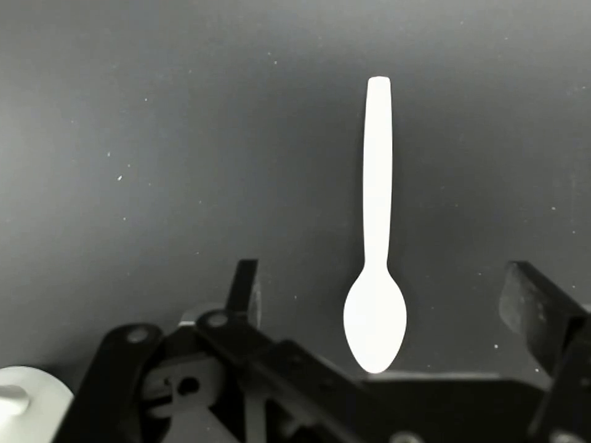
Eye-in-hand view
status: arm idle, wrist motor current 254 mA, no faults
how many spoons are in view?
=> There is one spoon.
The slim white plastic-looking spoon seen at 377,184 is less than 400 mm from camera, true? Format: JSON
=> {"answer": true}
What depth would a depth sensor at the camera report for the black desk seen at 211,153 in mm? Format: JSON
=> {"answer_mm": 228}
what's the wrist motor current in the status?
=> The wrist motor current is 254 mA.
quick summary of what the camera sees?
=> A white utensil lies on a dark surface, with black gripper parts along the bottom edge and part of a round white object in the lower left corner.
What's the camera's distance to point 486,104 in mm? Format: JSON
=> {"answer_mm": 210}
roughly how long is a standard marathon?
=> A marathon is about 42.2 km long.
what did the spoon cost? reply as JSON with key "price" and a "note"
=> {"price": null, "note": "can't tell the price from a photo"}
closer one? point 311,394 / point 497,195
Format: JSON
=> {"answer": "point 311,394"}
